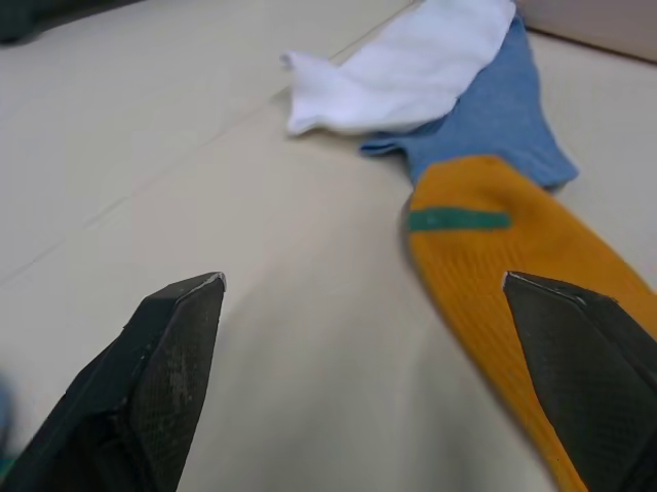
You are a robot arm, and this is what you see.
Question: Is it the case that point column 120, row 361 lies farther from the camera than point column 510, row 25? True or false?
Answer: false

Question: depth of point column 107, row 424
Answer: 5.5 centimeters

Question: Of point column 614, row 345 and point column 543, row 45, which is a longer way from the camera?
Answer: point column 543, row 45

